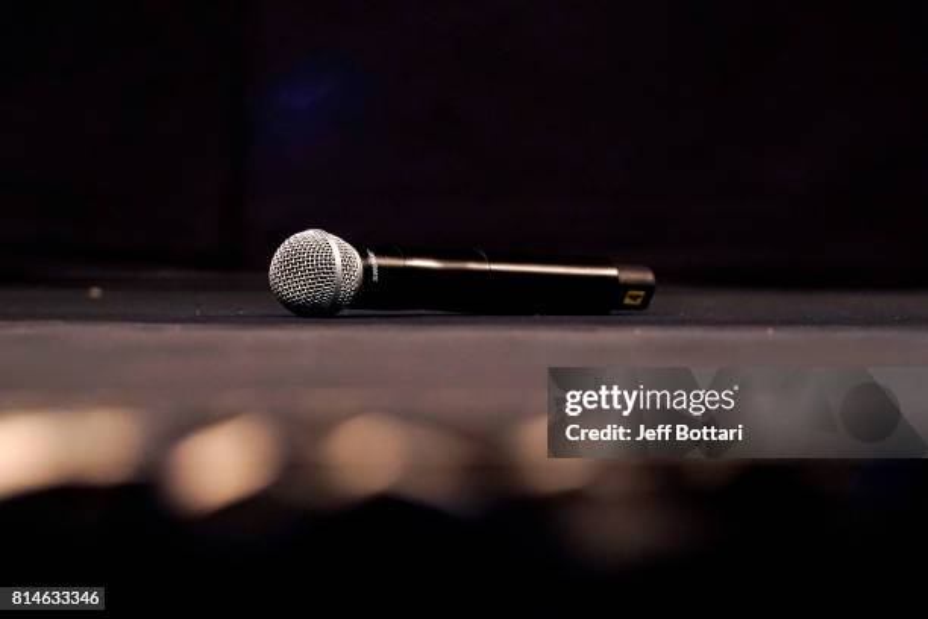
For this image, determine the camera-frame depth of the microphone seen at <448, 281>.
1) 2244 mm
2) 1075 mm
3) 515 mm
2
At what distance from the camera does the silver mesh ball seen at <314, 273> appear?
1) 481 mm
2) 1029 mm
2
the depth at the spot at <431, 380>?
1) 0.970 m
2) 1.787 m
1
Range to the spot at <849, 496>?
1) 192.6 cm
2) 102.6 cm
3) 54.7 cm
2
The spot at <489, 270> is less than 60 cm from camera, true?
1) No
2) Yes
1
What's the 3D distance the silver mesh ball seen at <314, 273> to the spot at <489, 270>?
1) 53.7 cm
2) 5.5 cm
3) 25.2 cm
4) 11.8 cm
4
